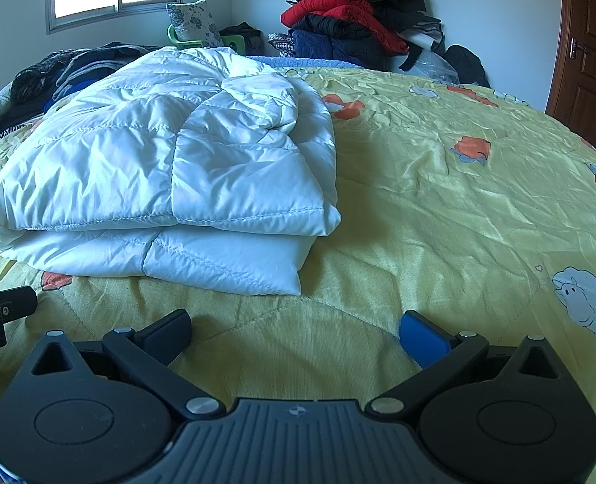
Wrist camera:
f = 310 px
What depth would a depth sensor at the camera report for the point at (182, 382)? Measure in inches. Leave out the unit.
2.5

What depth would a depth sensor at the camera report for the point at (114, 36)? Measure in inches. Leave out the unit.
61.5

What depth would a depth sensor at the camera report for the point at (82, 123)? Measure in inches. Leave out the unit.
5.8

